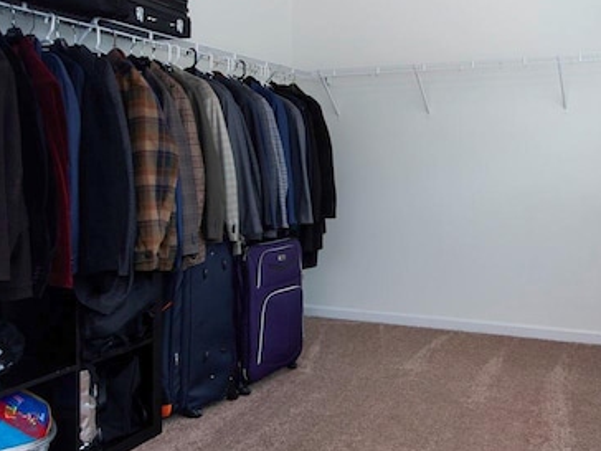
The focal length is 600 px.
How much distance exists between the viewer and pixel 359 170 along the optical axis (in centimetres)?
423

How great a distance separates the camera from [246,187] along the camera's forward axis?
282 centimetres

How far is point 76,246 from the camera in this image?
2148mm

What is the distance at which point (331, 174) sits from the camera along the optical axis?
3686mm

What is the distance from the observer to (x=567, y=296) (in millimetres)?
3558

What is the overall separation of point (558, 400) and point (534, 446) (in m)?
0.52

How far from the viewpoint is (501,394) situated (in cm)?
279

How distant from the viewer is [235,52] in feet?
12.5

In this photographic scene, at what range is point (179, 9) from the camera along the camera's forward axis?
9.25 feet

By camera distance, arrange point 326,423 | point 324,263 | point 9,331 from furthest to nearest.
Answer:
point 324,263 → point 326,423 → point 9,331

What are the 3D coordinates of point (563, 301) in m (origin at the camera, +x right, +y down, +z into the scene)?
(1.64, 0.47, 3.57)

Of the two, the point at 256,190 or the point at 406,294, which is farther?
the point at 406,294

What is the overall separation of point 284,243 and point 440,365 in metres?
1.08

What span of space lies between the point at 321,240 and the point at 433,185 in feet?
2.95

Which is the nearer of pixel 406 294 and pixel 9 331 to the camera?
pixel 9 331

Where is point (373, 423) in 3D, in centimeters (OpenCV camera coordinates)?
(32, 85, 256)

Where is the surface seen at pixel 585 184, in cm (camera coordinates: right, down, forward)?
(172, -25, 347)

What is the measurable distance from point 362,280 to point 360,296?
12 centimetres

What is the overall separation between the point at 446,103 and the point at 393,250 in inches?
41.5

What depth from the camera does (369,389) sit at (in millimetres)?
2959

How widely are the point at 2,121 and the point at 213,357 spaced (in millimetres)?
1389

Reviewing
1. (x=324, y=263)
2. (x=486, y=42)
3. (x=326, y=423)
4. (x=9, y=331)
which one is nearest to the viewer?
(x=9, y=331)

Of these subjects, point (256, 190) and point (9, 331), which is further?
point (256, 190)
